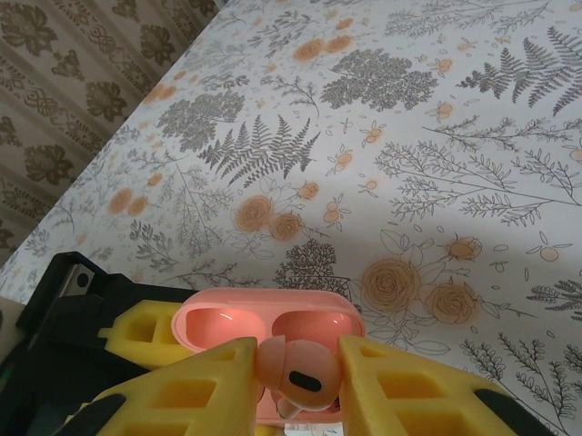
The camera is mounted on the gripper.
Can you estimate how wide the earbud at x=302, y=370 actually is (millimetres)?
19
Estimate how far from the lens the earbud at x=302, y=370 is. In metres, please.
0.082
